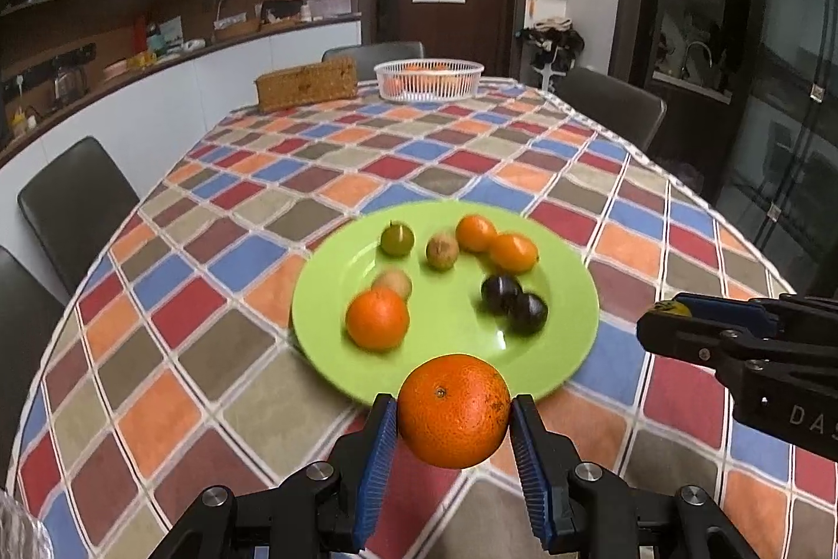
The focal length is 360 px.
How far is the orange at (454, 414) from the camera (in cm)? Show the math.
Physical size ~ 3.7 cm
Opposite edges: (454, 354), (454, 469)
Size in pixels = 469 - 354 = 115 px
Distance from the camera = focal length * physical size / size in pixels = 360 * 3.7 / 115 = 11.6 cm
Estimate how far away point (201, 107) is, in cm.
130.0
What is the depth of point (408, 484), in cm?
17.4
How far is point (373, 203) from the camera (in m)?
0.369
